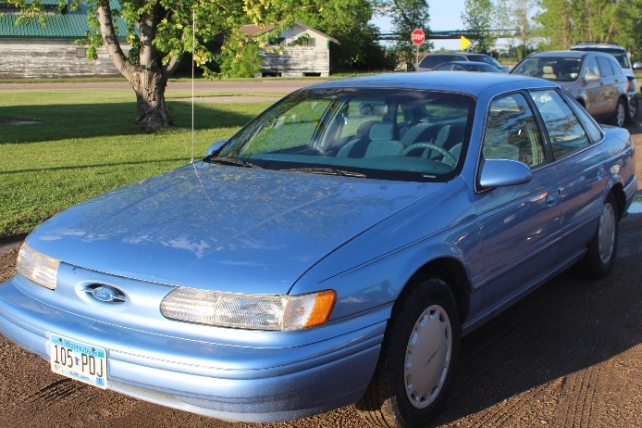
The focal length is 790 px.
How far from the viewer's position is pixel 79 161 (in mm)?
11716

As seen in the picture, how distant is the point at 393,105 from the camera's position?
475cm

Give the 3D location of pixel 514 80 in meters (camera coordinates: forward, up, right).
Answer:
(5.20, 0.88, 1.28)

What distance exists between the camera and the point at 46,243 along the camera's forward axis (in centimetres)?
363

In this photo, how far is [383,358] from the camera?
333cm

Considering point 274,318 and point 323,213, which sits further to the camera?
point 323,213

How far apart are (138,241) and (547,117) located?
3043 mm

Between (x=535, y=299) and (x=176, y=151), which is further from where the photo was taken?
(x=176, y=151)

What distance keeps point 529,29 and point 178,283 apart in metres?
67.2

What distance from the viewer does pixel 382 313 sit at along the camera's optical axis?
3.28 metres

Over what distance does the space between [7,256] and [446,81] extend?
4.00 meters

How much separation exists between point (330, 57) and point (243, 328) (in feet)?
182

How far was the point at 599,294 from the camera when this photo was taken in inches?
228

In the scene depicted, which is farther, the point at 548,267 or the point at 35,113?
the point at 35,113

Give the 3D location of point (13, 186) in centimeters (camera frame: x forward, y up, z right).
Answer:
(948, 33, -369)

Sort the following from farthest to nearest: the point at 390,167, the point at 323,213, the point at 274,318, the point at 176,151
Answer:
the point at 176,151, the point at 390,167, the point at 323,213, the point at 274,318

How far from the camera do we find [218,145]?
204 inches

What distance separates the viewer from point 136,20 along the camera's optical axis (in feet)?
50.6

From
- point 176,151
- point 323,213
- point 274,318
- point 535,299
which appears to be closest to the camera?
point 274,318

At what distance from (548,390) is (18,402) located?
8.90 ft

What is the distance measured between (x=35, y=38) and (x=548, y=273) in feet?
147

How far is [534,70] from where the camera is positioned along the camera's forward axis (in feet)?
52.6

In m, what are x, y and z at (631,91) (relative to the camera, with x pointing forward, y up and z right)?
(18.92, 2.95, 7.46)
